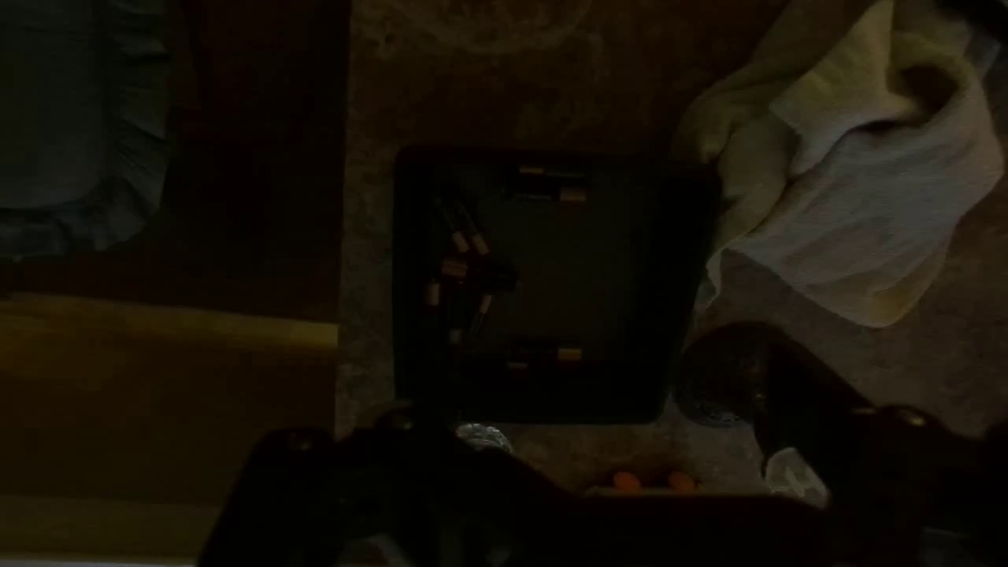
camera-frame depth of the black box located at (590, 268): 37 cm.
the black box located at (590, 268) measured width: 17 cm.
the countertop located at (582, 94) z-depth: 33 cm.
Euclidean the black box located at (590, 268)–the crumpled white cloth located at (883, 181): 16 cm.
